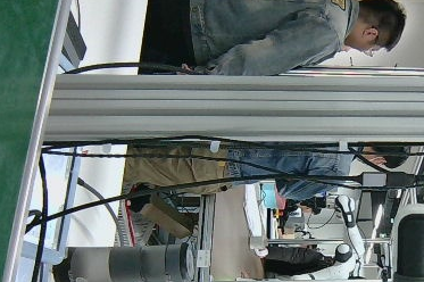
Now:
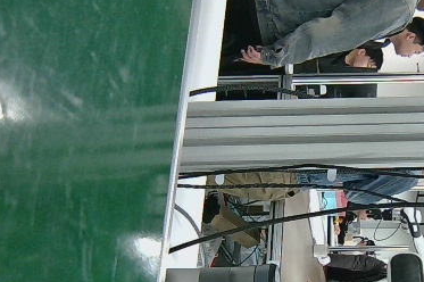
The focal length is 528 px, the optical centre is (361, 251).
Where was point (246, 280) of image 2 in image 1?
[158, 259]
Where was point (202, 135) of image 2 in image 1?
[88, 106]
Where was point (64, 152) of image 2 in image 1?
out of view
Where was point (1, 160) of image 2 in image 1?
out of view
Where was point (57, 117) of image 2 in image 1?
out of view
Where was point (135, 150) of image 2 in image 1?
out of view
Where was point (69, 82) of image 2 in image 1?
out of view
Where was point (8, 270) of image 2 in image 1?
out of view
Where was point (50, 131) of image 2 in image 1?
out of view
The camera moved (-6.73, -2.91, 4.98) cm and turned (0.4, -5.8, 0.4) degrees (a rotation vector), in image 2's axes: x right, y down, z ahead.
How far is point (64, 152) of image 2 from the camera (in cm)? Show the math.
Match in image 1: out of view, so can't triangulate
Depth by eye: about 19.5 cm
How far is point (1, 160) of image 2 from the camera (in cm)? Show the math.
Match in image 1: out of view, so can't triangulate
Depth by eye: about 16.1 cm
